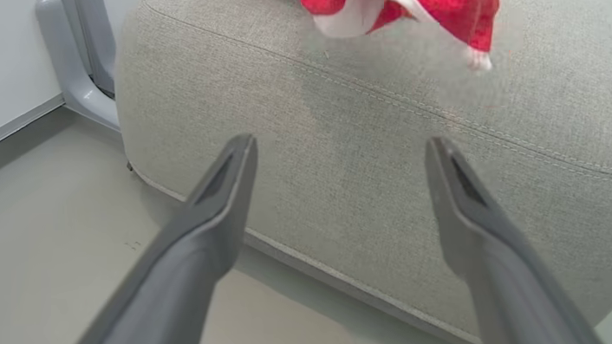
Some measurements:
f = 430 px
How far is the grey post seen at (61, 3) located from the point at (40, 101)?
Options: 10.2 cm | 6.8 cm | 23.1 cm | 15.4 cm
15.4 cm
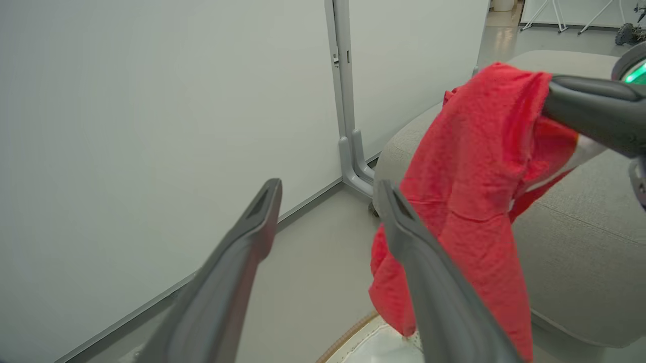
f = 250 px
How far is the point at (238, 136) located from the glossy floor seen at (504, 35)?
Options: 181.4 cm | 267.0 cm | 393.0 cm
393.0 cm
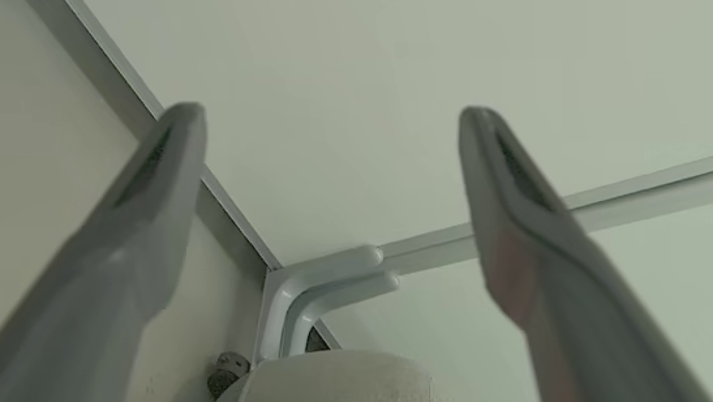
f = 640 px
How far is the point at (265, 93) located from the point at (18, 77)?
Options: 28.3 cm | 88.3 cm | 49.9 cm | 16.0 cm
28.3 cm
